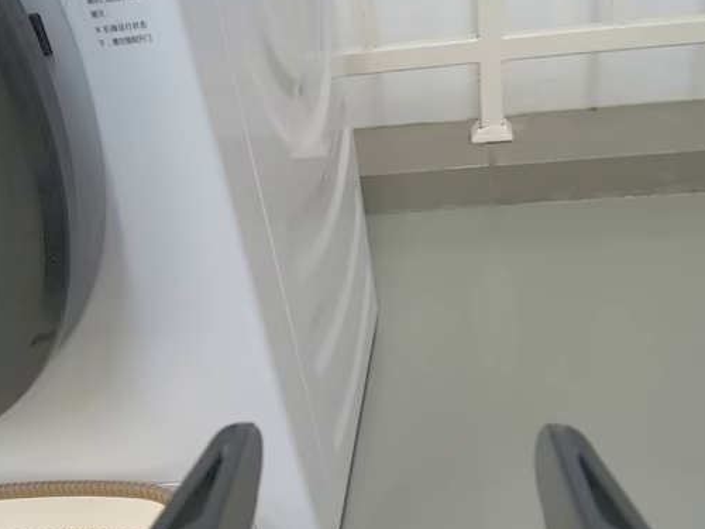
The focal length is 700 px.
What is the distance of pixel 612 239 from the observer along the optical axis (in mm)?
1016

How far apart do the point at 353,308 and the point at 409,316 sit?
0.648 feet

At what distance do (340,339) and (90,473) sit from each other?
25.6cm

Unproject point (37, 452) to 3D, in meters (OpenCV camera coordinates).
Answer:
(-0.252, 0.151, 0.546)

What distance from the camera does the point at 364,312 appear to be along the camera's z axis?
80.8cm

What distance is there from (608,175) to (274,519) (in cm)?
82.7

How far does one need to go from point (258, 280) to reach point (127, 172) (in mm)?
102

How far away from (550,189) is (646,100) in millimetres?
335

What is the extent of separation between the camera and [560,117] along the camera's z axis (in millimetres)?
1301

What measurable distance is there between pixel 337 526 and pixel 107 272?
0.318m

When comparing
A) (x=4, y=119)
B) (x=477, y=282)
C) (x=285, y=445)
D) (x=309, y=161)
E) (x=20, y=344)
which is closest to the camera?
(x=4, y=119)

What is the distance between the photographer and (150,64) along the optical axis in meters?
0.378

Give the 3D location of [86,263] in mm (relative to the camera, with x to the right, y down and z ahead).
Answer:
(-157, 0, 416)

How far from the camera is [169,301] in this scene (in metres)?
0.455

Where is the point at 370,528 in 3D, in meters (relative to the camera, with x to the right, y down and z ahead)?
(0.017, 0.249, 0.629)

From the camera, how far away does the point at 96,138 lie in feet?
1.332

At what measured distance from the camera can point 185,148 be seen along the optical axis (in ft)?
1.311

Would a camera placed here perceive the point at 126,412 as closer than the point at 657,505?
Yes

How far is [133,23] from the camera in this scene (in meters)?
0.369

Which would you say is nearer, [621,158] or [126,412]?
[126,412]

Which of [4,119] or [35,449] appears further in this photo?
[35,449]

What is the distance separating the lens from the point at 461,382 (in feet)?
2.599

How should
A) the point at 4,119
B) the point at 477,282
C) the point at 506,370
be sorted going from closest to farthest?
the point at 4,119 < the point at 506,370 < the point at 477,282
